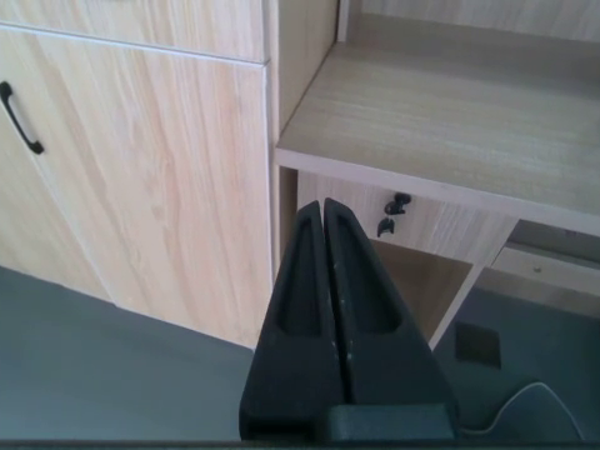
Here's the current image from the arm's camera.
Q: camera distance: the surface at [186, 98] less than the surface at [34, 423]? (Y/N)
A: Y
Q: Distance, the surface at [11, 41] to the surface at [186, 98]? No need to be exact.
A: about 0.23 m
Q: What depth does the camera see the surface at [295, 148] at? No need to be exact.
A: about 0.52 m
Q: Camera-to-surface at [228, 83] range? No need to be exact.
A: about 0.47 m
